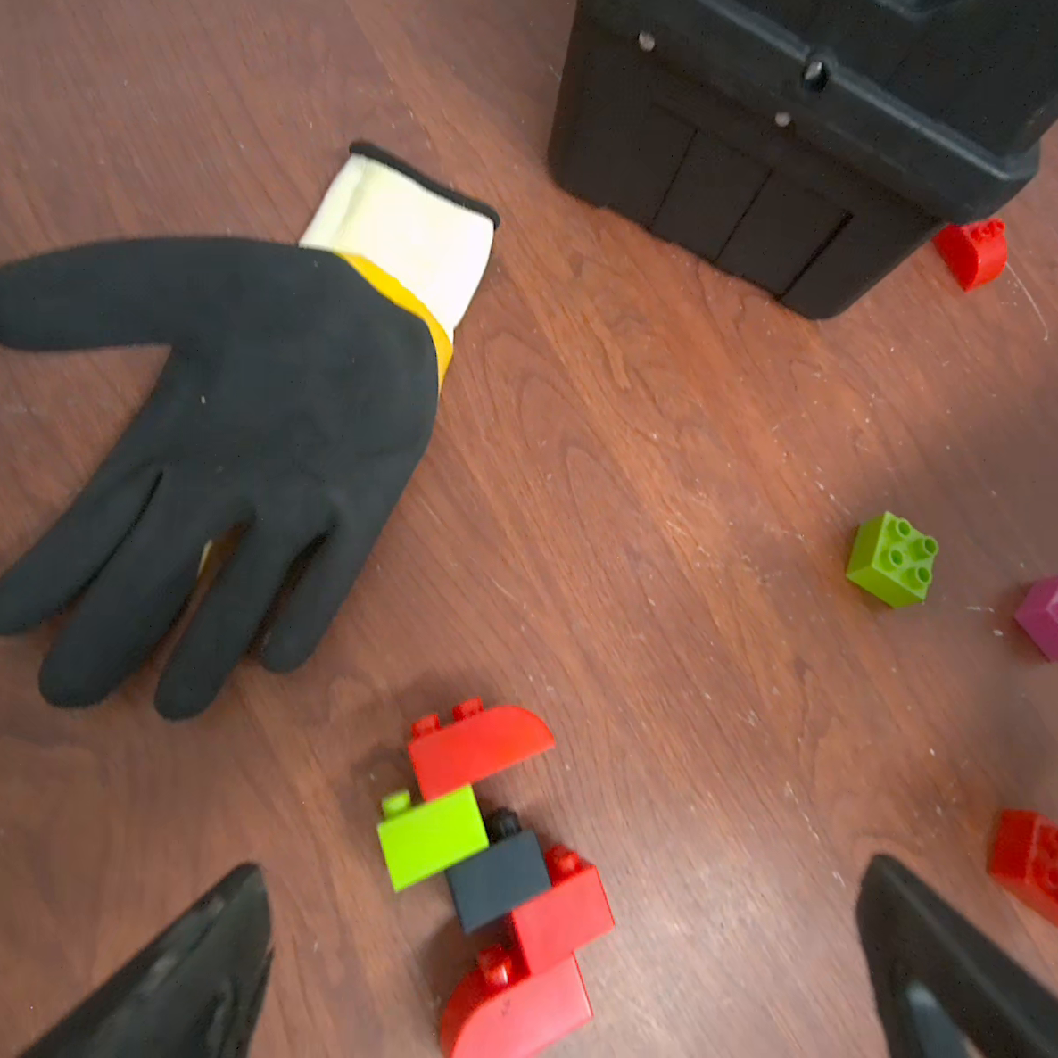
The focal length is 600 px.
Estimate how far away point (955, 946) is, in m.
0.073
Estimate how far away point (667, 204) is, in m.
0.310
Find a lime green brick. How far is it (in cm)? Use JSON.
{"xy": [895, 554], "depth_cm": 29.3}
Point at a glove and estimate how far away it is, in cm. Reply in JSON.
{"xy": [270, 446], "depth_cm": 22.9}
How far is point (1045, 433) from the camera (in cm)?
38.2
